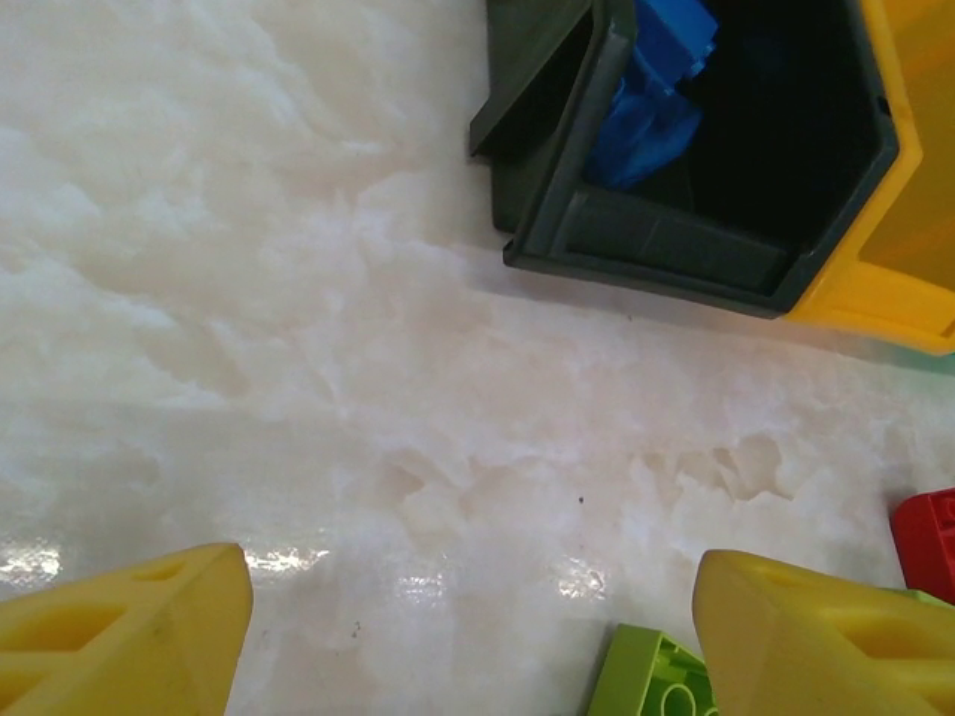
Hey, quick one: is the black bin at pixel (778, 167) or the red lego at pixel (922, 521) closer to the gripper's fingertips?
The black bin.
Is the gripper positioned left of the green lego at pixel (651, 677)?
Yes.
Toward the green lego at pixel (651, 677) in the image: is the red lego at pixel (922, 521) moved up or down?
Down.
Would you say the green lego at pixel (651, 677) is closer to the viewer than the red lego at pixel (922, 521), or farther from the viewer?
Closer.
